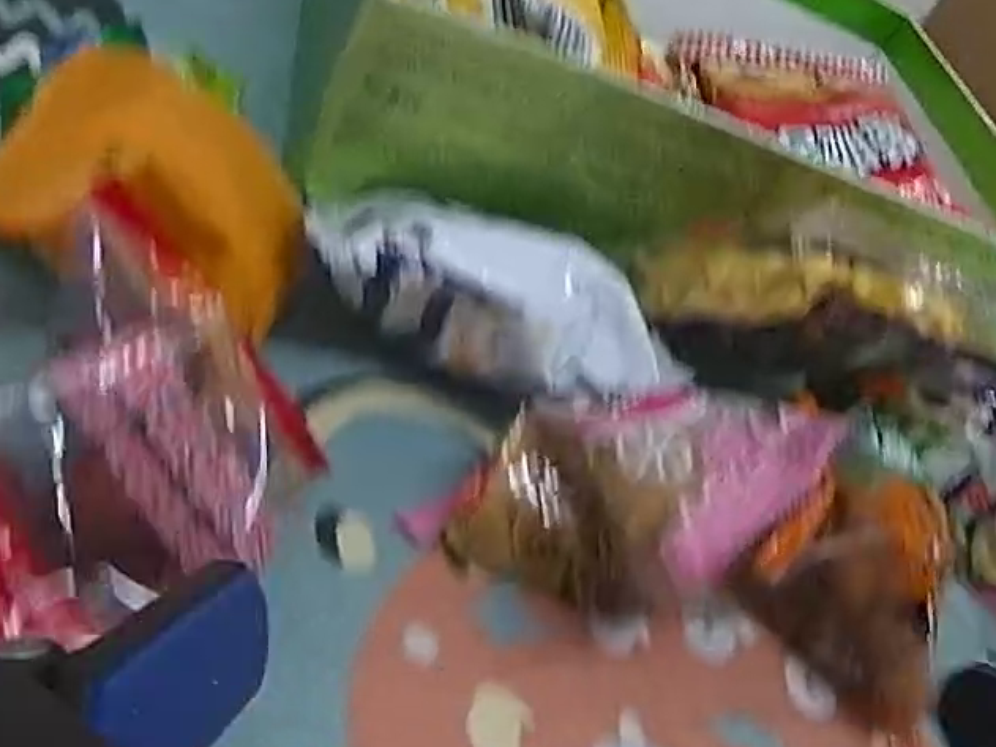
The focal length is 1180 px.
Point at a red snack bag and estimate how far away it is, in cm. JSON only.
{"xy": [824, 106], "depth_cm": 39.4}
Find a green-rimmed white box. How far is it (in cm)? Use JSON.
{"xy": [420, 100], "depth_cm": 29.4}
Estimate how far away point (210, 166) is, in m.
0.219
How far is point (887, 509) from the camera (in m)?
0.261
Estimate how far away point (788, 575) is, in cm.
25.8
